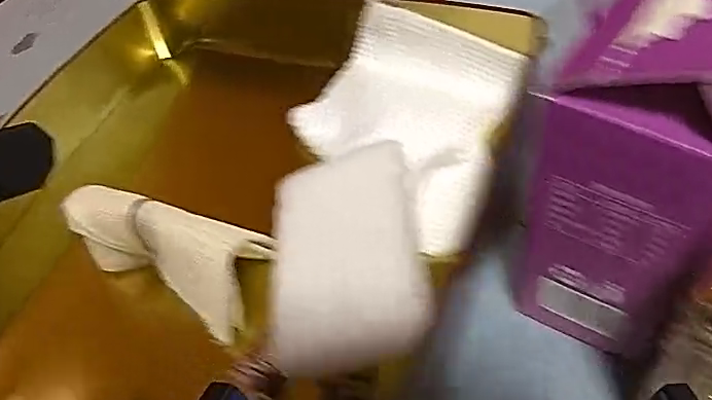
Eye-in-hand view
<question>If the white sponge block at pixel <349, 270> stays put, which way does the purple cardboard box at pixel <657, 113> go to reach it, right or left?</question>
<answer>Left.</answer>
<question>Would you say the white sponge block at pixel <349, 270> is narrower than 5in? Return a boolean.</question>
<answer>True</answer>
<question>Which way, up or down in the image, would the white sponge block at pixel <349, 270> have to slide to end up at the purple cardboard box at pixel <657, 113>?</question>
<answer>Up.</answer>
